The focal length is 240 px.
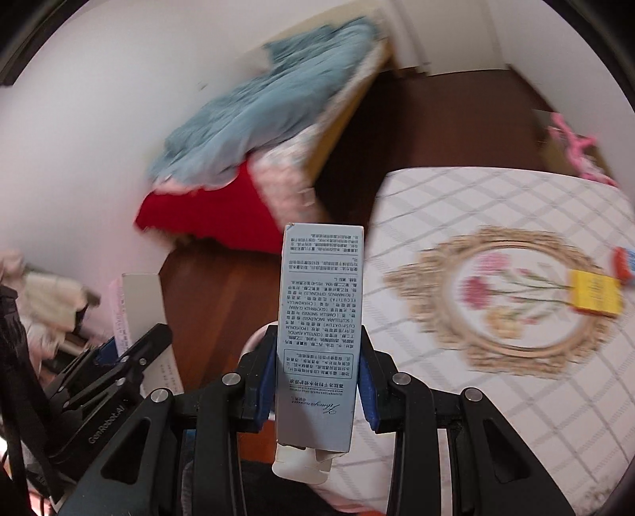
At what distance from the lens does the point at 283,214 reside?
2.542 feet

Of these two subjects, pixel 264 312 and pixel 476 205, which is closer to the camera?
pixel 476 205

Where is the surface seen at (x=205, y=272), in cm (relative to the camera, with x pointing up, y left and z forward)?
(-1.7, 68.1, 141.4)

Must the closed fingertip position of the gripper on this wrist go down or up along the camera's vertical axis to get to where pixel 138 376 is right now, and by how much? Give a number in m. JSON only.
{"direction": "down", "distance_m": 0.036}

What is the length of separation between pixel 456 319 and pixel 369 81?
4.315 ft

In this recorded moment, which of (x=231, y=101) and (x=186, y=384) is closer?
(x=186, y=384)

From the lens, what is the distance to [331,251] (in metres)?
0.105

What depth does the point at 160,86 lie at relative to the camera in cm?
135.1

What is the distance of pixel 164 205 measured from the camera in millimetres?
1165

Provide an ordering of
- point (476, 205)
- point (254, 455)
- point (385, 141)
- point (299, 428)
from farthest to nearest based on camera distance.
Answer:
point (385, 141) > point (254, 455) > point (476, 205) > point (299, 428)

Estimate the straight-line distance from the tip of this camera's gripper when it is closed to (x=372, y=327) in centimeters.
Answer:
21.0

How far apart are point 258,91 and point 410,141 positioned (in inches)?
47.10

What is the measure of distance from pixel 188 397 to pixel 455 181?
468mm

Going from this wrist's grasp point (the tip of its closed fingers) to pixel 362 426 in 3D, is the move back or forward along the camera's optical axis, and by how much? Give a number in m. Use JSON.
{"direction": "forward", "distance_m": 0.127}

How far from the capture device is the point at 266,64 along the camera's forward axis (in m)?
1.937

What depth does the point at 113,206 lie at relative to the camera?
130.2 centimetres

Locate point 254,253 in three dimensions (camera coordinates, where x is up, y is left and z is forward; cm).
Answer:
(8.5, 32.0, 126.2)

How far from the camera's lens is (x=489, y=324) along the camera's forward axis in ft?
0.797

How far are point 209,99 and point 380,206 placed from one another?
2.322 meters

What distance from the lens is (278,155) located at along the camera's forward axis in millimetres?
659

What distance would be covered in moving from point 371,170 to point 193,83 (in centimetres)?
195.1

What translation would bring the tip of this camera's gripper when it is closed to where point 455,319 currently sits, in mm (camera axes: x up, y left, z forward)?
(-26, -174, 140)

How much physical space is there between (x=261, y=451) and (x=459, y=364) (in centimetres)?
80.3

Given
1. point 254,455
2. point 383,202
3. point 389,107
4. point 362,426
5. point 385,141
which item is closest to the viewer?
point 362,426

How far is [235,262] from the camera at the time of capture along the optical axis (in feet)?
4.289

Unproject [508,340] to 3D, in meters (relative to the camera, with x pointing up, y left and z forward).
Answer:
(-0.085, -0.231, 0.219)

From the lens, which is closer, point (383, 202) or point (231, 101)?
point (383, 202)
